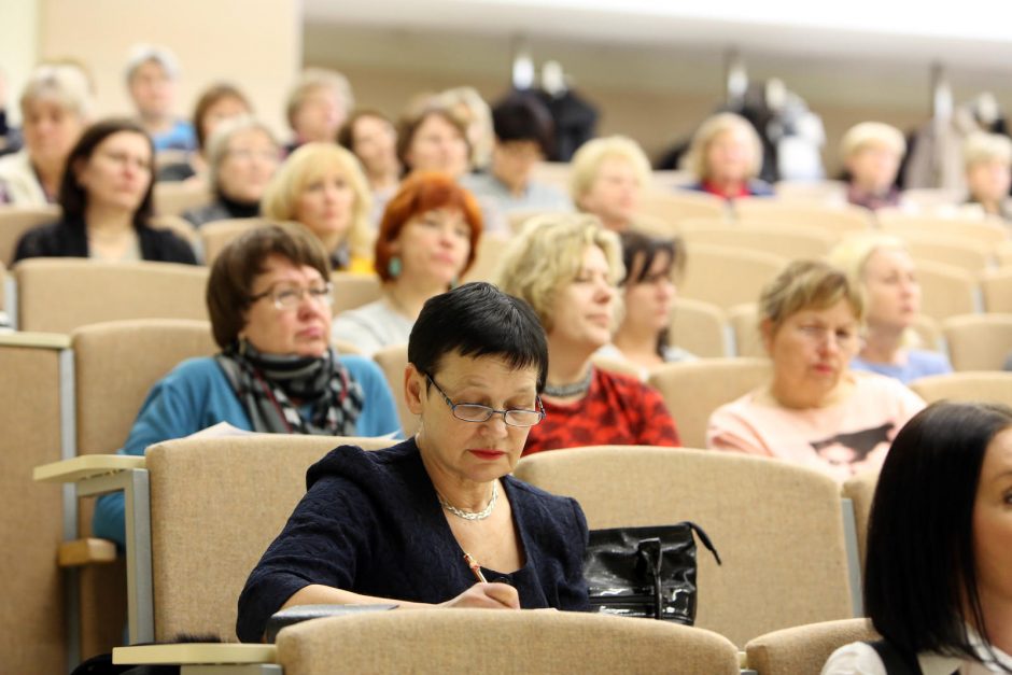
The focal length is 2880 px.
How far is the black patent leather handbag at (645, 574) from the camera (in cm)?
406.9
